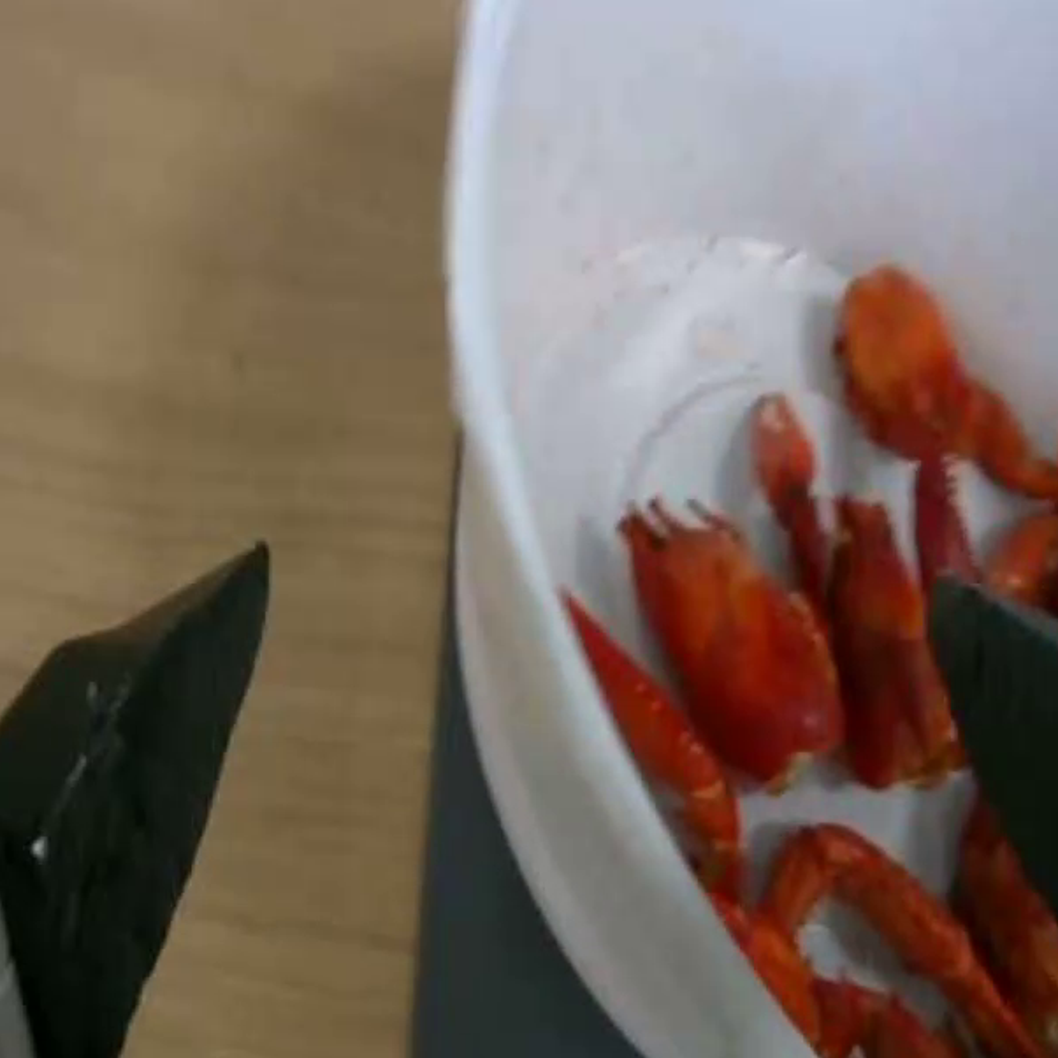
Can you tell whether the red scraps is broader than 80 mm?
A: Yes
B: No
-> B
